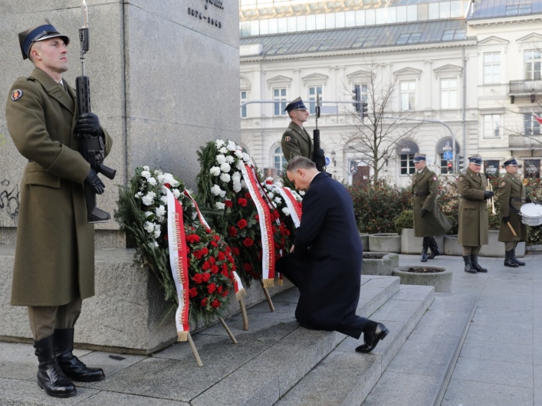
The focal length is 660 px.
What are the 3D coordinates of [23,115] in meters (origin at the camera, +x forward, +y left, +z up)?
(3.90, 1.46, 0.52)

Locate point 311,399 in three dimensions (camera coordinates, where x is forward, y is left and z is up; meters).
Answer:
(4.47, -0.27, -1.33)

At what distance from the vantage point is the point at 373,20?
57152 millimetres

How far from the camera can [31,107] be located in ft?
13.0

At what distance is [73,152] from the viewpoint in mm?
4016

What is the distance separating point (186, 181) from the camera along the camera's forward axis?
6873 millimetres

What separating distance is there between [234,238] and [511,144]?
4224 cm

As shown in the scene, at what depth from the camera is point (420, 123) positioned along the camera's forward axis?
46.4 m

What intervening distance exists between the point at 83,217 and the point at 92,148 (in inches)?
18.1

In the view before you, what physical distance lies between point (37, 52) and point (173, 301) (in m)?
1.99

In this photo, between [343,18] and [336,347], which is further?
[343,18]

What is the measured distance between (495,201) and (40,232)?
12.3 metres

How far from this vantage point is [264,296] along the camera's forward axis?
7238 mm

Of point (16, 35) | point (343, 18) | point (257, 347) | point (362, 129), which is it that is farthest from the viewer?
point (343, 18)

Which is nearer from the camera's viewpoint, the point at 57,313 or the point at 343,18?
the point at 57,313

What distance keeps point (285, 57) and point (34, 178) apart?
155 feet

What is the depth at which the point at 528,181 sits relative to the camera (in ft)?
54.7

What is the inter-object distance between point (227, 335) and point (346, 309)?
3.42 feet

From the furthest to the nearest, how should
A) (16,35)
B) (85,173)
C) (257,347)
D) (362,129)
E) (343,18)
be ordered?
1. (343,18)
2. (362,129)
3. (16,35)
4. (257,347)
5. (85,173)

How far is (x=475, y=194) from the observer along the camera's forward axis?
470 inches

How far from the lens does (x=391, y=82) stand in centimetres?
4693

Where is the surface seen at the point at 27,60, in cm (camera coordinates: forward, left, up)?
(618, 229, 133)

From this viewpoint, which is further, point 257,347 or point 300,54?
point 300,54
